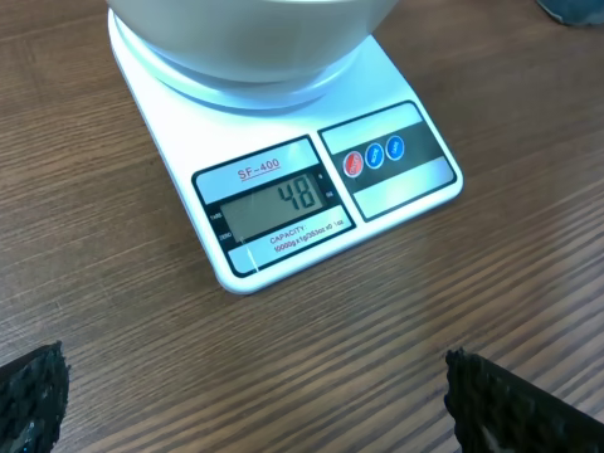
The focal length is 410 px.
Does the point at (219, 164) lie beyond 40 cm of the camera?
(a) Yes
(b) No
(b) No
How far away does the point at (132, 395) sit from the point where this was shot?
(a) 17.1 cm
(b) 4.3 cm
(c) 8.6 cm
(a) 17.1 cm
So how far away from us is the point at (96, 160) in this picture?
(a) 31.3 cm
(b) 20.8 cm
(b) 20.8 cm
I'd like to know the distance between the point at (132, 395) and the point at (354, 156).
(a) 33.4 cm
(b) 7.6 cm
(c) 16.0 cm
(d) 69.9 cm
(c) 16.0 cm
Depth estimate for the point at (442, 64), please.
(a) 30.3 cm
(b) 18.3 cm
(a) 30.3 cm
Taking depth into account, what's the distance between the point at (219, 164) and the point at (399, 356)?
(a) 8.4 cm
(b) 13.2 cm
(b) 13.2 cm
